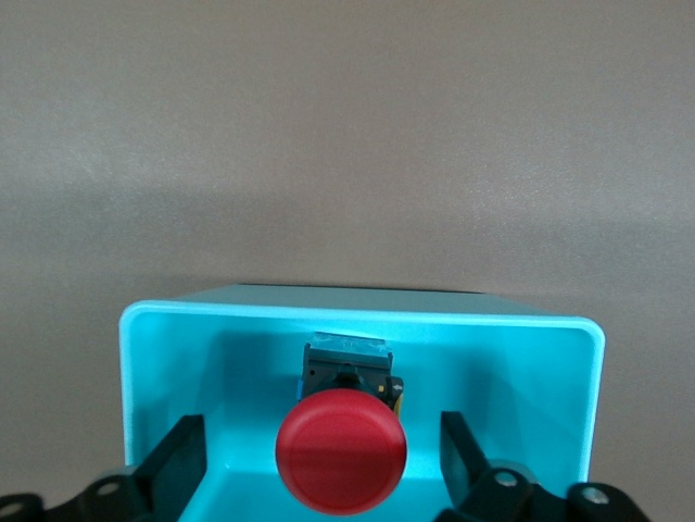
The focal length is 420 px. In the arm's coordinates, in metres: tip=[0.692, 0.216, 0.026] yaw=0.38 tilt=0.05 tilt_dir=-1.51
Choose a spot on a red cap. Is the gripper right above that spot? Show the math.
Red cap: at (340, 454)
Going straight down, the gripper lands at: (324, 425)
Offset right in the picture ≈ 0.008 m
Offset up in the picture ≈ 0.015 m (measured parallel to the ground, though from here the point appears below the landing spot)
Picture right, in the arm's axes = (cos(yaw), sin(yaw)) = (cos(0.38), sin(0.38)) = (0.929, 0.371)
Picture up, in the arm's axes = (-sin(yaw), cos(yaw)) = (-0.371, 0.929)
Move = offset right × picture right + offset up × picture up = 0.008 × (0.929, 0.371) + 0.015 × (-0.371, 0.929) = (0.002, 0.017) m
New position = tip + move = (0.692, 0.216) + (0.002, 0.017) = (0.694, 0.233) m
Length of the move = √(0.002² + 0.017²) = 0.017 m
Lined up (within 0.02 m)? 0.017 < 0.02, so yes
